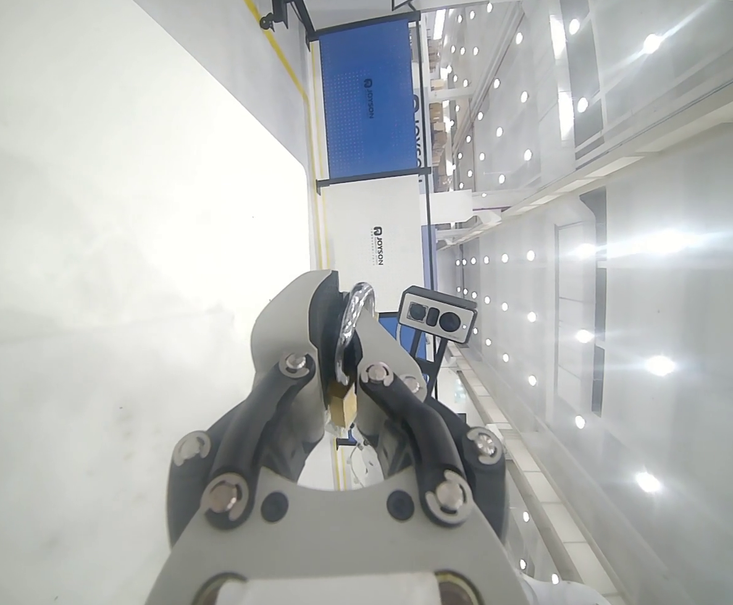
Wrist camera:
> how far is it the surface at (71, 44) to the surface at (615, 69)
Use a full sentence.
The surface at (615, 69) lies at a distance from the surface at (71, 44) of about 4.71 m.
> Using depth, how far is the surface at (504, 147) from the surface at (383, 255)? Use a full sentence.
The direct distance between the surface at (504, 147) and the surface at (383, 255) works out to 3.48 m.
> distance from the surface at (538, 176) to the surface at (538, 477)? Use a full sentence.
The Euclidean distance from the surface at (538, 176) to the surface at (538, 477) measures 4.71 m.
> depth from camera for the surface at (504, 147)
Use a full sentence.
The camera sees the surface at (504, 147) at a depth of 4.99 m.
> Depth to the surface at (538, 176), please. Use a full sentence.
The surface at (538, 176) sits 4.42 m from the camera.
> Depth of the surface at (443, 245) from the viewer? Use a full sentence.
From where the picture was taken, the surface at (443, 245) is about 6.40 m away.
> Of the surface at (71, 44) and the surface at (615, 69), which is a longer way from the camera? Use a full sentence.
Comparing the surface at (615, 69) and the surface at (71, 44), the more distant object is the surface at (615, 69).
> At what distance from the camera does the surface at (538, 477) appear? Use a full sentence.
The depth of the surface at (538, 477) is 4.76 m.
